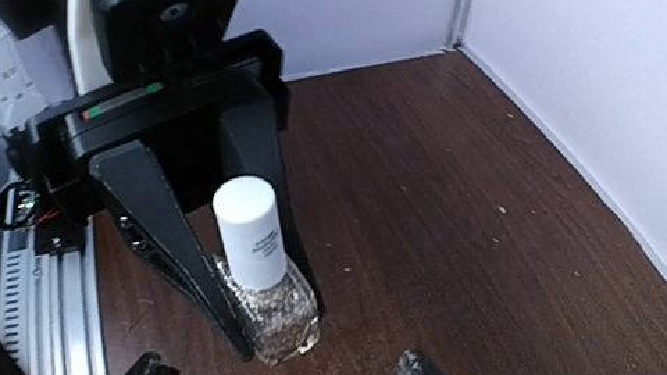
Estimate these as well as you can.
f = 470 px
Q1. How wide do my fingers need to spread to hold the white cap at pixel (245, 203)? (in m) Number only.
A1. 0.015

Q2. At what distance from the camera does the white cap at pixel (245, 203) appear? (in m) Number only.
A2. 0.115

